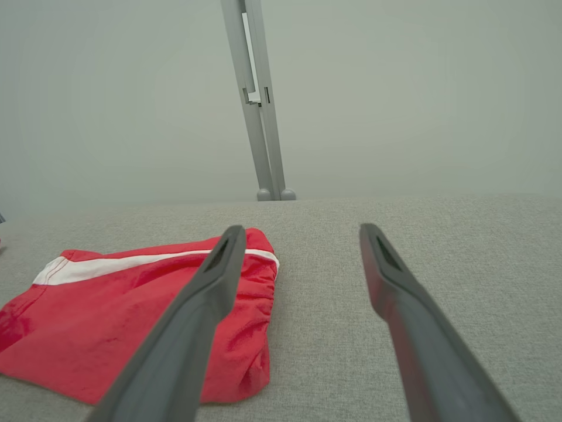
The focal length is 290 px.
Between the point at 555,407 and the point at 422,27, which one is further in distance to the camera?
the point at 422,27

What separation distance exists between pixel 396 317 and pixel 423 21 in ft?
2.139

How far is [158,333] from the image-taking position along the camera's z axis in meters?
0.066

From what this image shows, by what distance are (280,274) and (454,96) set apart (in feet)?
1.820

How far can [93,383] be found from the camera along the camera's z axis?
23.0 cm

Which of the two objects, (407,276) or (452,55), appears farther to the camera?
(452,55)

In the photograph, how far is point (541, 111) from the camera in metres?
0.577

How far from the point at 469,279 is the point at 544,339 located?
0.243 feet

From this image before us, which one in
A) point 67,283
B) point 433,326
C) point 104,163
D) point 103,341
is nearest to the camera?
point 433,326

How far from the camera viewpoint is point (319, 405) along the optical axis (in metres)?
0.206

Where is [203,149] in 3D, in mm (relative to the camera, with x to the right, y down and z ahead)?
(-203, -161, 771)

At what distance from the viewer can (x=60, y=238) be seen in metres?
0.461

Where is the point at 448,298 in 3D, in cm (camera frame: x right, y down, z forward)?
(15.7, 8.2, 26.4)

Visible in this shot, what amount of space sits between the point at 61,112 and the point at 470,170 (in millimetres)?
1060

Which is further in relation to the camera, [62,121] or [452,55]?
[62,121]

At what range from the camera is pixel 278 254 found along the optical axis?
351 millimetres

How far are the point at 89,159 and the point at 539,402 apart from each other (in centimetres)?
101.9

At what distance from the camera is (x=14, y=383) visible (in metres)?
0.255

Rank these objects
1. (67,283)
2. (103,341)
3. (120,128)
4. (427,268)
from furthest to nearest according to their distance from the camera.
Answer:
1. (120,128)
2. (67,283)
3. (427,268)
4. (103,341)

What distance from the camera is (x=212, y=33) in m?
0.622

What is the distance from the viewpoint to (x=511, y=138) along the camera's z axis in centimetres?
61.5

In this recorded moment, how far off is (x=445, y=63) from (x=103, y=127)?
83.8cm

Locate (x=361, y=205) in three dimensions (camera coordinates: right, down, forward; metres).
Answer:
(0.123, -0.008, 0.433)
